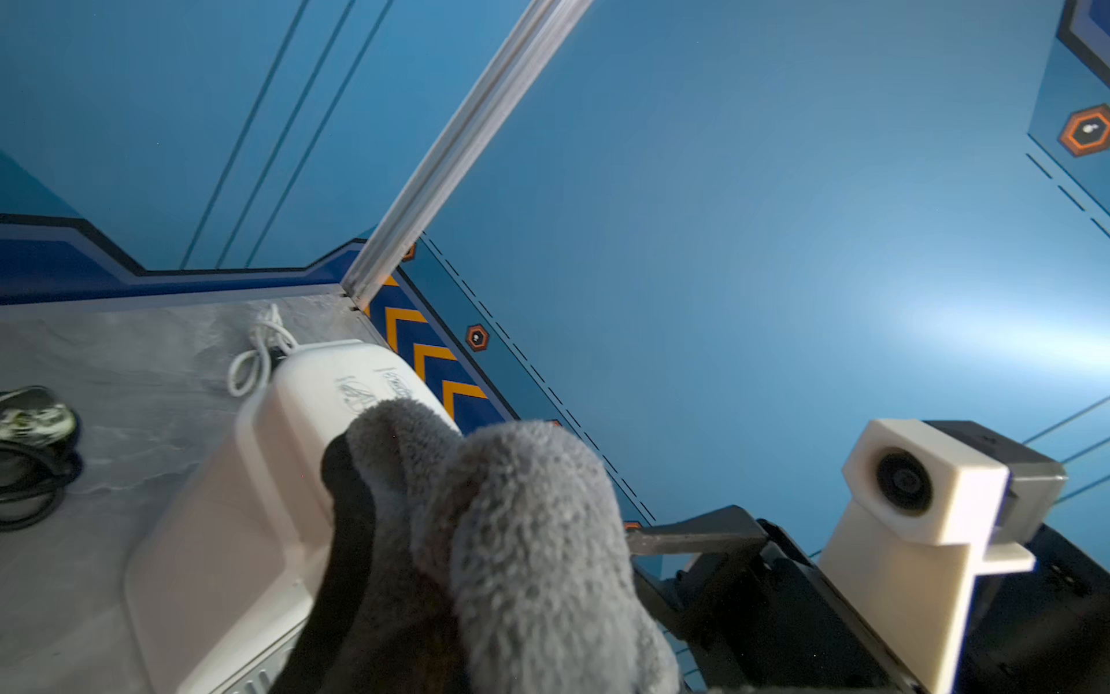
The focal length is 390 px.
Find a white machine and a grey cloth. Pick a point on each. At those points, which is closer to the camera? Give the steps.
White machine: pixel (225, 572), depth: about 22.5 cm
Grey cloth: pixel (499, 605), depth: about 5.0 cm
Depths: 5.0 < 22.5
Closer: grey cloth
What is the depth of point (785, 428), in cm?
53.6
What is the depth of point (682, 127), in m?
0.518
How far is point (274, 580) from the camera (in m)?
0.206
